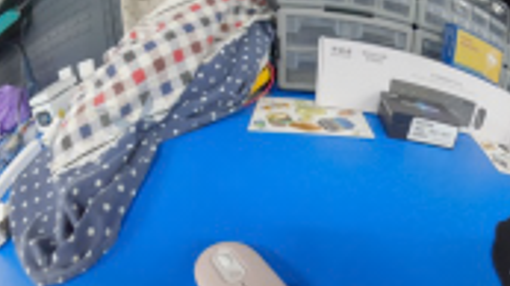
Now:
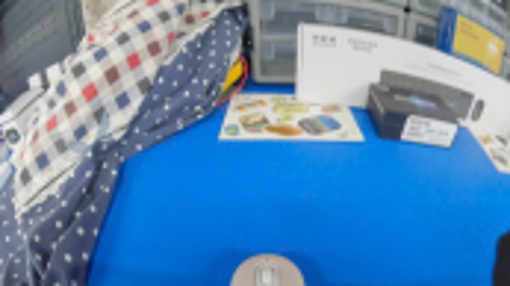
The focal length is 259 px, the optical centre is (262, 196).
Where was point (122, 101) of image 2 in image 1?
[165, 88]
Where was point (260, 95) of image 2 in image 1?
[285, 99]
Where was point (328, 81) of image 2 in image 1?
[344, 88]
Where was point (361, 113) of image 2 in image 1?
[373, 118]
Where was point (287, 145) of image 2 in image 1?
[307, 139]
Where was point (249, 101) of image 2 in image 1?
[274, 103]
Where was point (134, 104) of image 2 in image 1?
[175, 92]
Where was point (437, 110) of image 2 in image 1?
[440, 115]
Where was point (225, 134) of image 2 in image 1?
[253, 126]
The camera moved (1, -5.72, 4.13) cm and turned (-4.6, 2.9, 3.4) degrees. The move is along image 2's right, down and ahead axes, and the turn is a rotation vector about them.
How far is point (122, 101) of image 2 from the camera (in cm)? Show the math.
Same point in image 1: (165, 88)
Lens distortion: too large to triangulate
Depth ≈ 29.3 cm
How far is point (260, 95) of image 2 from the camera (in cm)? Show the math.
Same point in image 1: (285, 99)
Lens distortion: too large to triangulate
Depth ≈ 45.5 cm
